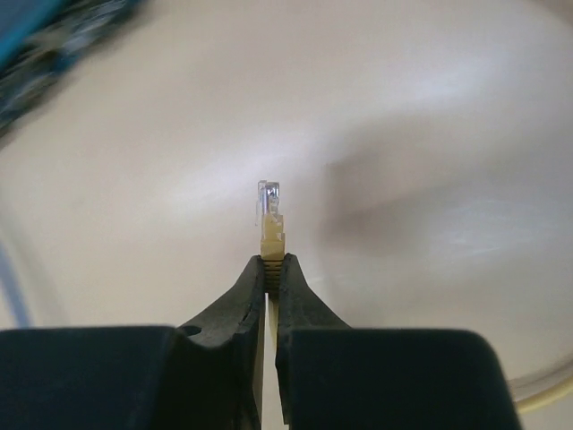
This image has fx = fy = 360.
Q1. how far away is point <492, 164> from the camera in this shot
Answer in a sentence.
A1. Its depth is about 15.8 centimeters.

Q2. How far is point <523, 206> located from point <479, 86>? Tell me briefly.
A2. Best guess: 5.7 centimeters.

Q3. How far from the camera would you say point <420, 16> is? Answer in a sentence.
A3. That's 15.3 centimeters.

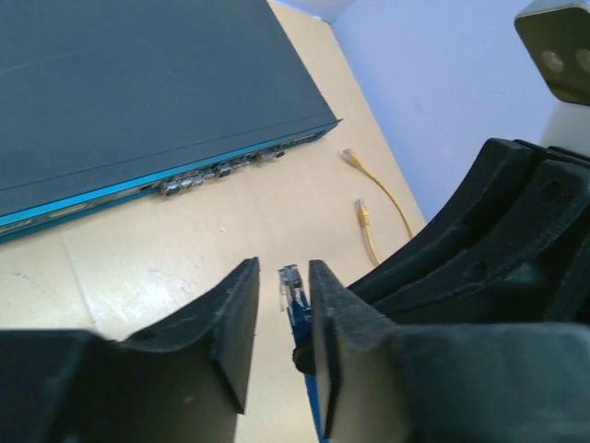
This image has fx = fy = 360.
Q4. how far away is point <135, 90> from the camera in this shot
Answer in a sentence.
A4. Its depth is about 29.8 centimeters.

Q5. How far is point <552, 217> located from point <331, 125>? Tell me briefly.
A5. Best guess: 42.6 centimeters.

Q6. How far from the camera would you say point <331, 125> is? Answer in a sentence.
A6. That's 50.8 centimeters.

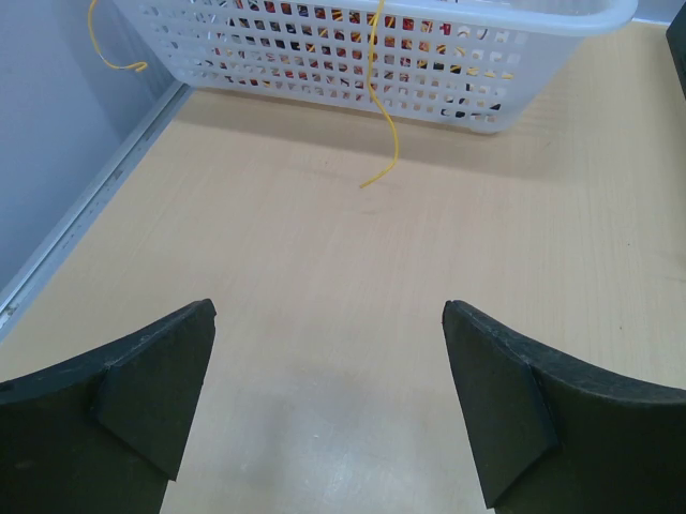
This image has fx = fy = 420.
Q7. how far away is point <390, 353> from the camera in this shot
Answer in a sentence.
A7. Its depth is about 22.3 centimeters.

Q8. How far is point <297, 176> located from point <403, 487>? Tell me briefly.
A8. Best guess: 20.2 centimeters.

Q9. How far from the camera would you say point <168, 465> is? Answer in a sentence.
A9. That's 11.3 centimeters.

